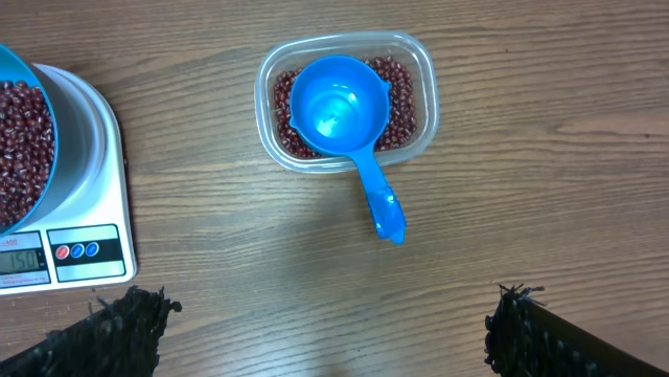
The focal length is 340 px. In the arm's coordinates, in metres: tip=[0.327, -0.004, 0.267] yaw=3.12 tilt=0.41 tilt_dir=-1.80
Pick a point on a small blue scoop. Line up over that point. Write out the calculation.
Small blue scoop: at (340, 105)
Spot straight below the gripper: (309, 211)
Gap right in the image ~ 0.030 m
Gap up in the image ~ 0.110 m
Image right, in the arm's axes = (cos(yaw), sin(yaw)) = (cos(3.12), sin(3.12)) = (-1.000, 0.022)
Image up, in the arm's axes = (-sin(yaw), cos(yaw)) = (-0.022, -1.000)
Move = gap right * image right + gap up * image up = 0.030 * (-1.000, 0.022) + 0.110 * (-0.022, -1.000) = (-0.032, -0.109) m
New position = tip + move = (0.327, -0.004) + (-0.032, -0.109) = (0.295, -0.113) m
Length of the move = sqrt((-0.032)**2 + (-0.109)**2) = 0.114 m
Lined up to begin with (within 0.02 m)? 0.114 >= 0.02, so no
